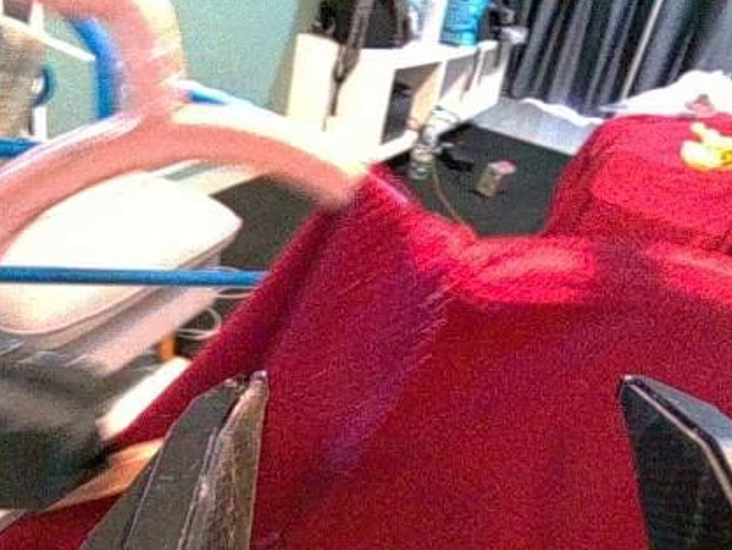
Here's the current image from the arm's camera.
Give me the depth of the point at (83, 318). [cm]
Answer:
Looks like 91.3 centimeters.
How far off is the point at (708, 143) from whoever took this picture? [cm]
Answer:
Estimated at 137.4 centimeters.
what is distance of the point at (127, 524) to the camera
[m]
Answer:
Estimated at 0.076 meters.
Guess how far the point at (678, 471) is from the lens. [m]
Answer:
It's roughly 0.089 meters from the lens.
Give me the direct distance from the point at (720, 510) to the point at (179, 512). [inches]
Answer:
They're about 2.4 inches apart.
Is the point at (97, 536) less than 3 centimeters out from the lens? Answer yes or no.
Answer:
No
